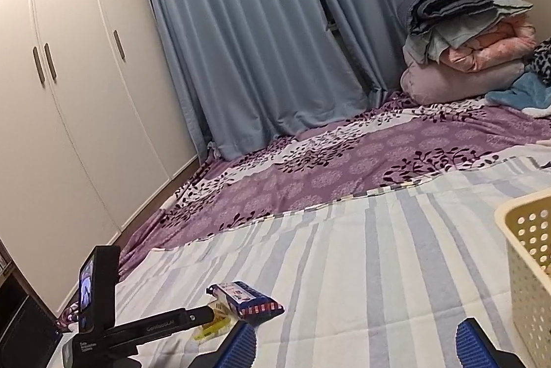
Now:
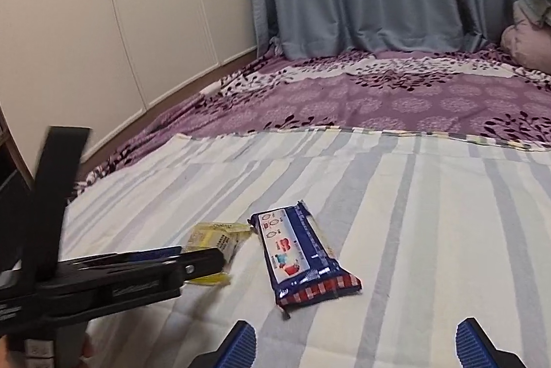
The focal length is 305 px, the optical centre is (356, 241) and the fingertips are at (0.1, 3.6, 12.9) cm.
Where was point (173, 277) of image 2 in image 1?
[181, 316]
